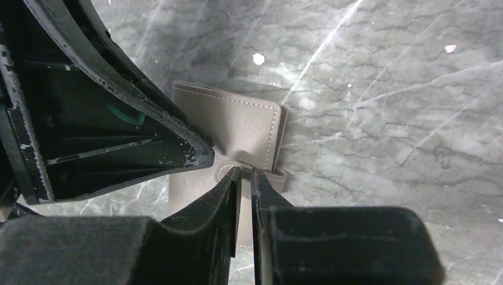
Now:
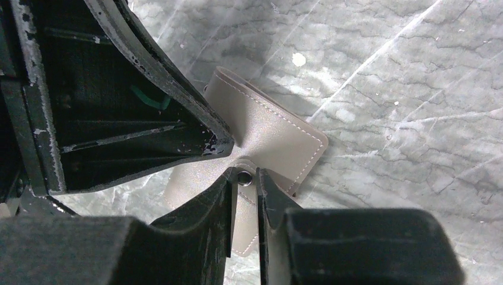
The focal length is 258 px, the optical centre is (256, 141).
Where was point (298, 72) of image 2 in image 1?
[259, 70]
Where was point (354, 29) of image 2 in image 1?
[301, 25]
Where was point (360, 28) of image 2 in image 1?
[306, 23]
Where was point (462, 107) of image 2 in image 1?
[406, 81]
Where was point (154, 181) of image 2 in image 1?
[146, 192]
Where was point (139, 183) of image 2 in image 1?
[133, 195]
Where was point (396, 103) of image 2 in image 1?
[349, 86]
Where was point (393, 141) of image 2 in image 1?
[353, 121]
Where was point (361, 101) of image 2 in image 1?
[318, 88]
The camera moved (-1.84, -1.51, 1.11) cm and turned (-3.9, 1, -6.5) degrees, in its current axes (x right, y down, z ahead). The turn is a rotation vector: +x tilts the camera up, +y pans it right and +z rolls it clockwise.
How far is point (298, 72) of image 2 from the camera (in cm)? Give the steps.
Match in image 1: (259, 70)
Lens distortion: small
With the camera's turn undone = (259, 70) rotated by (3.9, -1, 6.5) degrees = (264, 51)
Shift in x = 264 − 298 = -34 px
Pixels from centre = 264 − 256 = 8 px
Depth = (focal length × move right − pixels from centre × move ahead) / shift = (258 × (-1.84) − 8 × 1.11) / (-34) = (-474.72 − 8.88) / (-34) = -483.6 / (-34) = 14.2 cm
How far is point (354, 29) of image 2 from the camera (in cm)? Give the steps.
Match in image 1: (301, 25)
Lens distortion: small
With the camera's turn undone = (301, 25) rotated by (3.9, -1, 6.5) degrees = (312, 10)
Shift in x = 312 − 354 = -42 px
Pixels from centre = 312 − 256 = 56 px
Depth = (focal length × move right − pixels from centre × move ahead) / shift = (258 × (-1.84) − 56 × 1.11) / (-42) = (-474.72 − 62.16) / (-42) = -536.88 / (-42) = 12.8 cm
